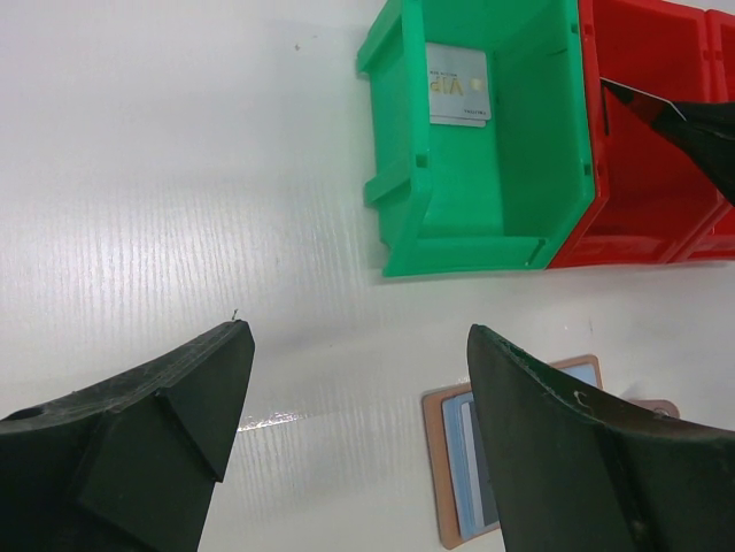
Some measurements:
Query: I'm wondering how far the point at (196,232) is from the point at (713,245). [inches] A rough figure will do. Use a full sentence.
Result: The actual distance between the point at (713,245) and the point at (196,232) is close to 15 in.
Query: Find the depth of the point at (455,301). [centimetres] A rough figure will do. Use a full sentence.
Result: Seen from the camera, the point at (455,301) lies at a depth of 32 cm.
